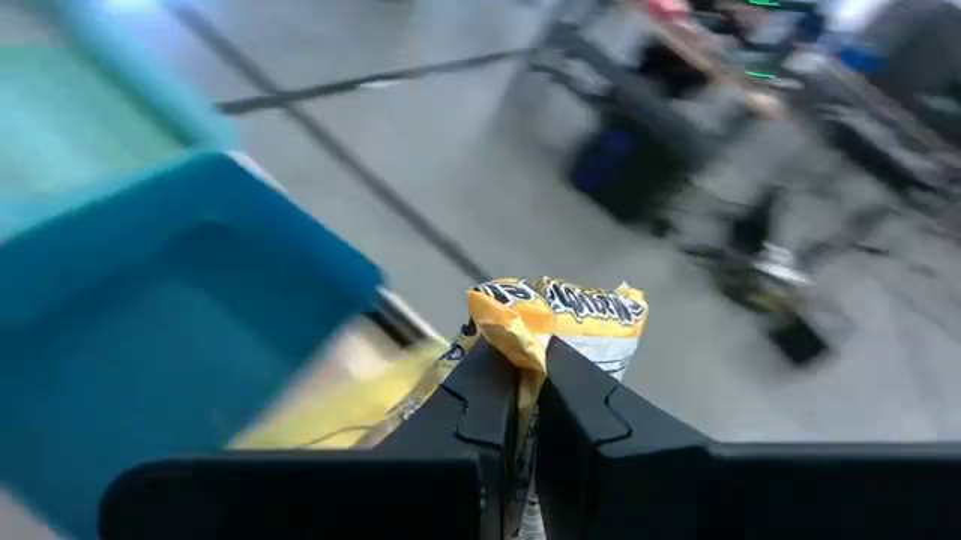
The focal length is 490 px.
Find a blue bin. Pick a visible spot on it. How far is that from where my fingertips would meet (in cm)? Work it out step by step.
Where the fingertips would meet: pixel (526, 350), depth ≈ 10.9 cm
Blue bin: pixel (182, 287), depth ≈ 39.2 cm
Forward = object depth - fingertip depth = 39.2 - 10.9 = 28.3 cm
Right of the fingertips ≈ -25.0 cm
Down from the fingertips ≈ -0.2 cm
Distance = sqrt(forward^2 + right^2 + down^2) = sqrt(28.3^2 + (-25.0)^2 + (-0.2)^2) = 37.8 cm
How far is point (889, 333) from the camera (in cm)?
343.0
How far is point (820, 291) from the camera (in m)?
3.127
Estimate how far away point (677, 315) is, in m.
2.394
